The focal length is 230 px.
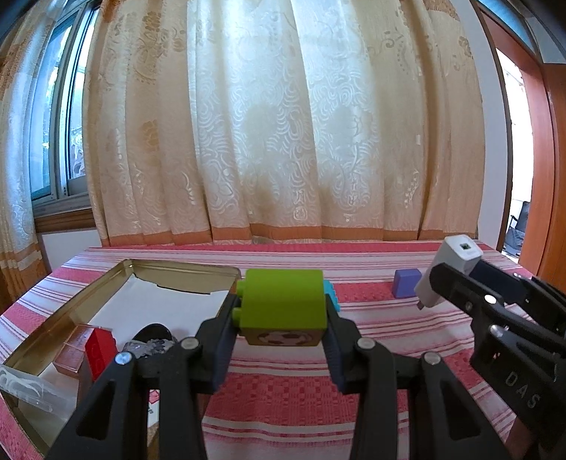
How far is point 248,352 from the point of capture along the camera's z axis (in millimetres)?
206

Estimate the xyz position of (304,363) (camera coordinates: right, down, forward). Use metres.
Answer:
(0.022, 0.129, 0.193)

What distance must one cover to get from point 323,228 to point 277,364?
0.36m

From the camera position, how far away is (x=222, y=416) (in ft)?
0.43

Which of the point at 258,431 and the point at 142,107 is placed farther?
the point at 142,107

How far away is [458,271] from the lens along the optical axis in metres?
0.10

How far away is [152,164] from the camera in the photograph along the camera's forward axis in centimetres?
43.2

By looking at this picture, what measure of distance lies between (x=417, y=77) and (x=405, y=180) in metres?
0.26

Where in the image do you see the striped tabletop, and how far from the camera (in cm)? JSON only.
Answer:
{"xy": [284, 390], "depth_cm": 16.1}

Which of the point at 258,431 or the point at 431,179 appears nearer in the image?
the point at 258,431

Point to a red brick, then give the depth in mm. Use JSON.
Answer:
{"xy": [98, 351], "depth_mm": 124}

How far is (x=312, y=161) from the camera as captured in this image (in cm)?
44.5

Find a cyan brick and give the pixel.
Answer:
[331, 292]

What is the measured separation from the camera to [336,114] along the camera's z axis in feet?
1.39

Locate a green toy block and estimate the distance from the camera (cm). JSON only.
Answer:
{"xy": [284, 305], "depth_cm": 9.7}

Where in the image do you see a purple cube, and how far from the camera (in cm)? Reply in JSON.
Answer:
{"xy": [407, 282], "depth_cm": 28.2}

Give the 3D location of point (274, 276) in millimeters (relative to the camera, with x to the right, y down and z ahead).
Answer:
(-4, 22, 106)

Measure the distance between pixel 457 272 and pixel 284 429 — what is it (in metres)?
0.16

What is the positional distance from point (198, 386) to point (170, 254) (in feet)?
1.44

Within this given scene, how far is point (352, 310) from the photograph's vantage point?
0.27 metres

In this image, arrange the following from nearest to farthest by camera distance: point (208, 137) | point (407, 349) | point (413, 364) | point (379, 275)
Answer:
1. point (413, 364)
2. point (407, 349)
3. point (379, 275)
4. point (208, 137)

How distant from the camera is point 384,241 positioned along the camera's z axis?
0.51 meters
